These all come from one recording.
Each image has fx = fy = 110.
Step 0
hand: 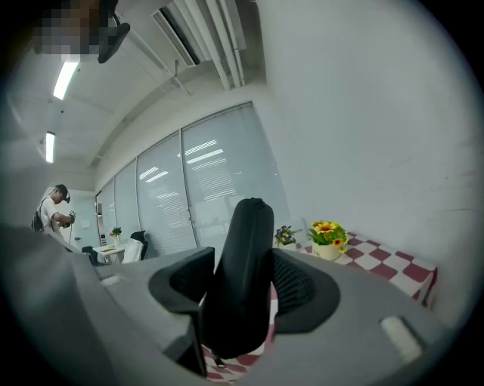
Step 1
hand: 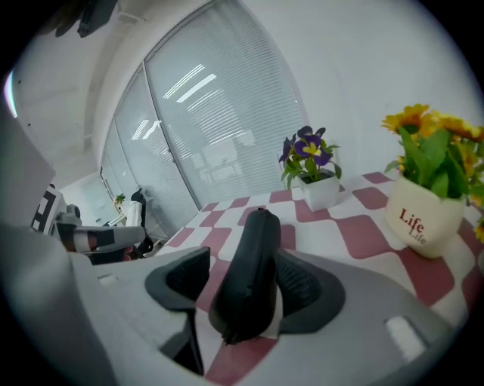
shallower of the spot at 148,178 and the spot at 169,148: the spot at 169,148
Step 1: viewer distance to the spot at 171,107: 73 cm
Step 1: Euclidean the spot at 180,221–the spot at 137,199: 70 cm
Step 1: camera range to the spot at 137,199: 125 cm
